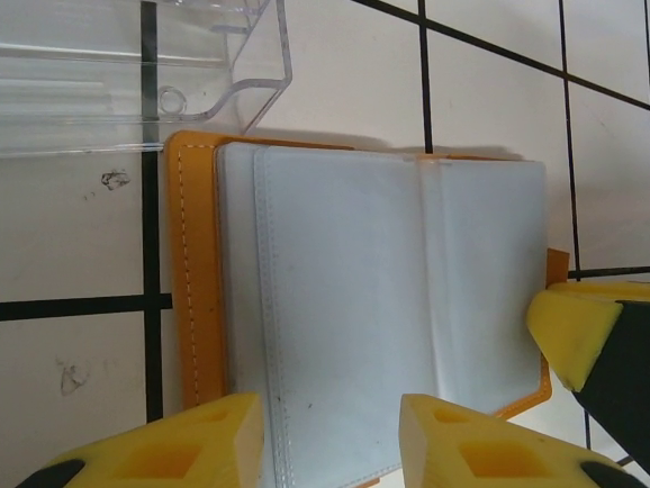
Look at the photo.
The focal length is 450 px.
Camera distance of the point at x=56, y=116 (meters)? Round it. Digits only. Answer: 0.10
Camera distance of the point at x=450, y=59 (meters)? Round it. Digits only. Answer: 0.18
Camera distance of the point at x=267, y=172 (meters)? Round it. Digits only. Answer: 0.12
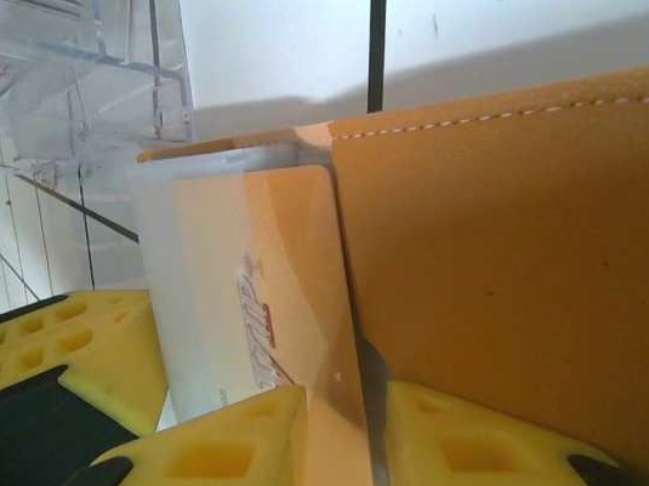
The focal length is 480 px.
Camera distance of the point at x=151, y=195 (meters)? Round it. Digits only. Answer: 0.13
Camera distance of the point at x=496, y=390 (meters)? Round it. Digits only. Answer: 0.07
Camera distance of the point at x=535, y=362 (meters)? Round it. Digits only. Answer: 0.07
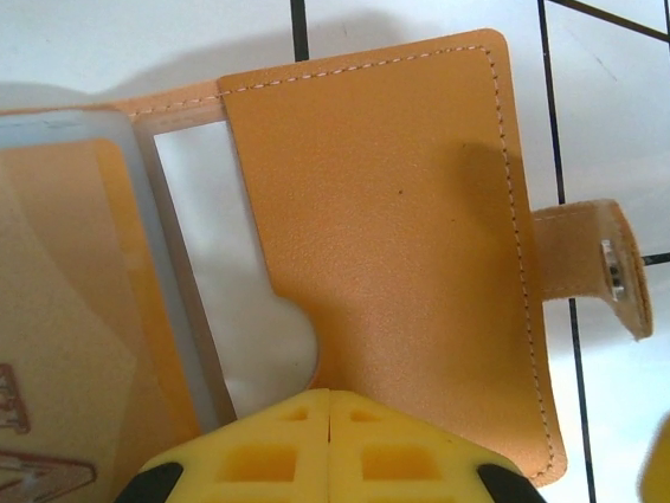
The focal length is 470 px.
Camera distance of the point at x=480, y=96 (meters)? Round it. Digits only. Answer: 0.09
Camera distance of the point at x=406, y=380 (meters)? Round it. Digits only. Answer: 0.10
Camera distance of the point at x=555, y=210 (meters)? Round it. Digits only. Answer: 0.10
